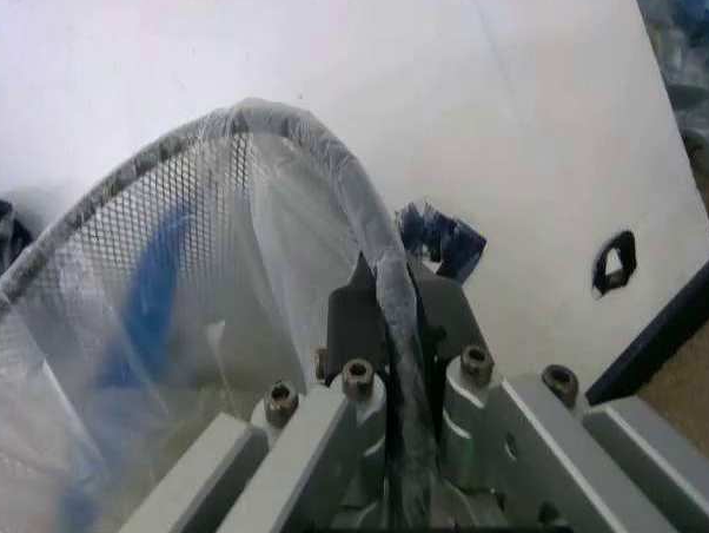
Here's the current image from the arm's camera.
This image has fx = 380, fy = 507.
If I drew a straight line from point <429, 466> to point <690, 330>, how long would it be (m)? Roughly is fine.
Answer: 0.56 meters
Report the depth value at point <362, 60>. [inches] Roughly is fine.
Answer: 13 inches
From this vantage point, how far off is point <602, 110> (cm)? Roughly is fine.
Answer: 38 centimeters
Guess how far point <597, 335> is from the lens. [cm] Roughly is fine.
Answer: 46 centimeters
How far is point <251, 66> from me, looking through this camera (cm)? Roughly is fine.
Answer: 30 centimeters
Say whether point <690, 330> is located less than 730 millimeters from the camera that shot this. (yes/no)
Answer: yes
